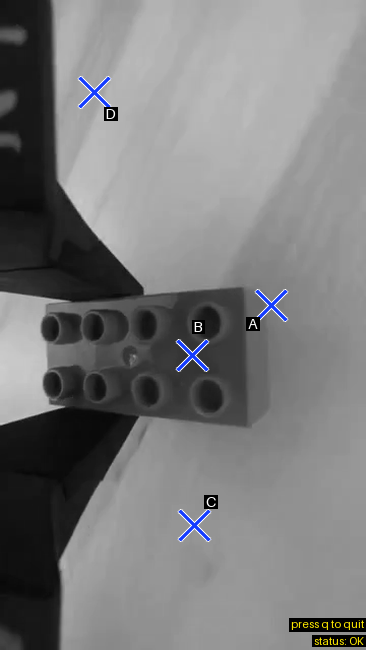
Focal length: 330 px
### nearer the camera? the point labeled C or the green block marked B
the green block marked B

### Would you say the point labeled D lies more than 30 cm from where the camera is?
no

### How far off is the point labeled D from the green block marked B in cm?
13.1 cm

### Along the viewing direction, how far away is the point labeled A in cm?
10.1 cm

